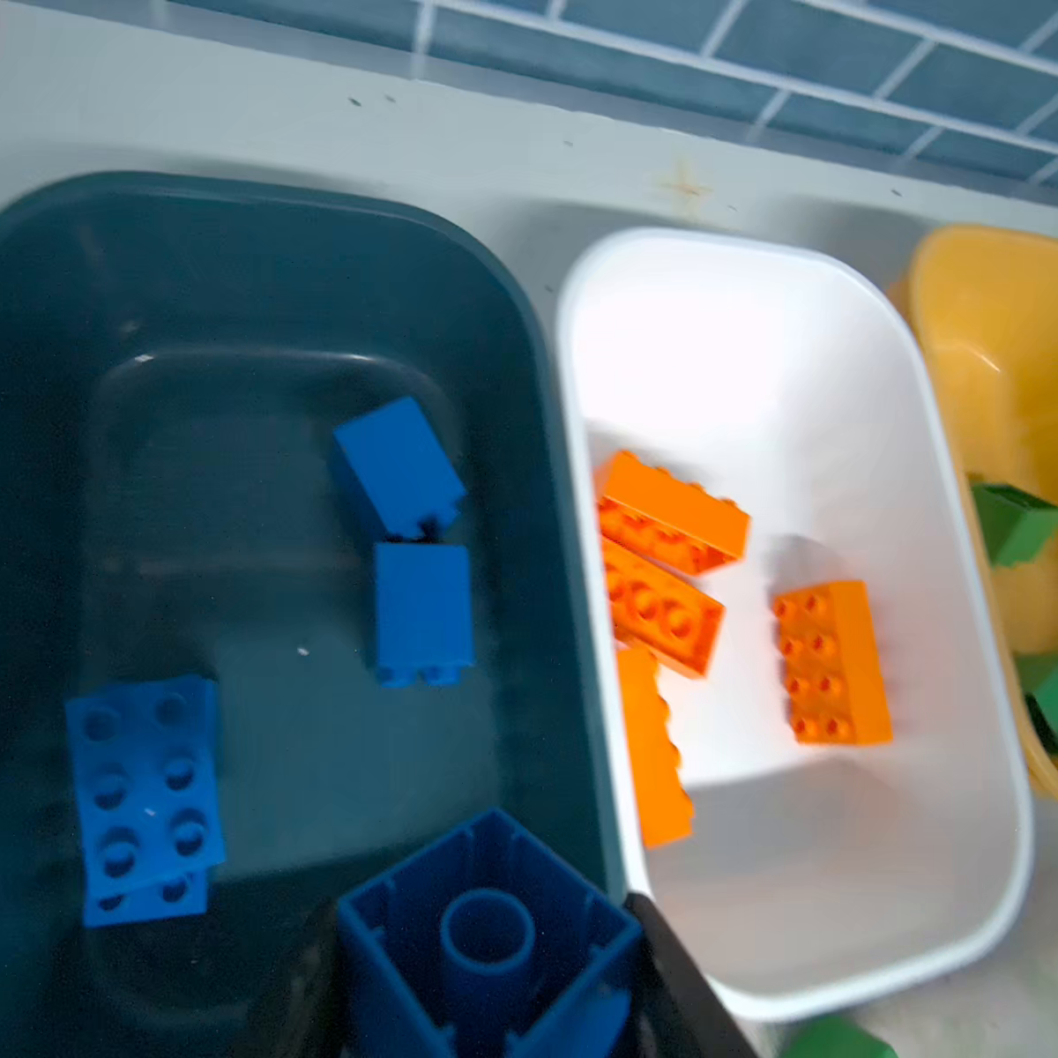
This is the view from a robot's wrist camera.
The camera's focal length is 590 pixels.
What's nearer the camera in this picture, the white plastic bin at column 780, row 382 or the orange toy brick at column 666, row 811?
orange toy brick
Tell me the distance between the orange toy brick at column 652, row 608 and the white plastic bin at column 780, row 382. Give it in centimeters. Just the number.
12.8
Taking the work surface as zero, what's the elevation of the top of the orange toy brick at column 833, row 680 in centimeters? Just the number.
3.5
